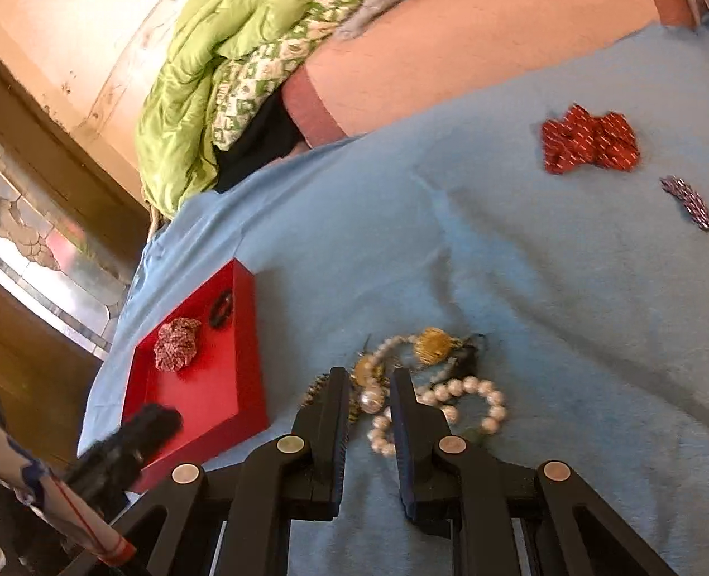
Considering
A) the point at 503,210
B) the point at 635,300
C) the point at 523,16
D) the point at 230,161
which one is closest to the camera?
the point at 635,300

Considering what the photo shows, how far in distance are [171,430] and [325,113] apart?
57.0cm

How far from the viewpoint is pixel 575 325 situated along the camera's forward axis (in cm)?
17.4

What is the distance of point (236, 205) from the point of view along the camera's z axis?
0.615m

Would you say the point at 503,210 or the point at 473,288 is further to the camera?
the point at 503,210

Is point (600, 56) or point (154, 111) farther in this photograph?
point (154, 111)

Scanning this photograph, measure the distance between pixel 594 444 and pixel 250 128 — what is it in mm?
754

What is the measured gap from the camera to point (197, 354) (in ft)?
1.314

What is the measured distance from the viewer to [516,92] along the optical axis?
0.365 m

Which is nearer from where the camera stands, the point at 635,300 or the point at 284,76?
the point at 635,300

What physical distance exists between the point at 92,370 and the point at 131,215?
60.4 centimetres

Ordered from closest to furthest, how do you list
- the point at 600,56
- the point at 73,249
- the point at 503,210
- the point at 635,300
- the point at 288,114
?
the point at 635,300
the point at 503,210
the point at 600,56
the point at 288,114
the point at 73,249

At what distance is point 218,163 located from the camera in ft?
2.416

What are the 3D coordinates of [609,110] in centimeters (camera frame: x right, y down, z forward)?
(26.7, -18.9, 25.0)

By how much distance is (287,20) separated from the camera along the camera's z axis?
1.503 feet

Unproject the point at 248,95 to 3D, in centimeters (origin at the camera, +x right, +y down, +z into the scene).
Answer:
(-21.1, -37.6, 57.4)

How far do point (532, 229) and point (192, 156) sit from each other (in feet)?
2.407

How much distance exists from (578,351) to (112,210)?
4.648 ft

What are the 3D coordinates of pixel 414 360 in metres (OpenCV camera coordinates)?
(0.041, 0.050, 0.231)

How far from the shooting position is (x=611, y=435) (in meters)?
0.125

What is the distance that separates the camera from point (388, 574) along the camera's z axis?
0.140 meters

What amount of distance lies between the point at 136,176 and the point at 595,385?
1500mm

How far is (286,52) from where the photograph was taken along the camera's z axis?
505mm
